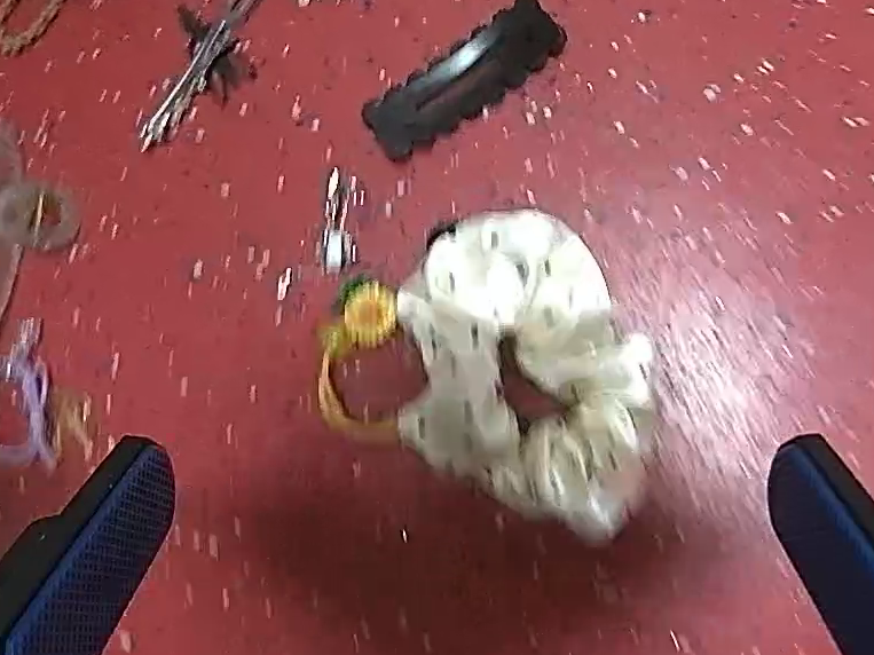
Determine whether the black scalloped snap hair clip located at x=521, y=38 is narrower than 2.4in.
Answer:
Yes.
Determine the length of the black scalloped snap hair clip located at x=521, y=38. (Unit: inches)
Answer:
Approximately 3.1in.
Find the depth of the black scalloped snap hair clip located at x=521, y=38. (Unit: inches)
Answer:
Approximately 9.8in.
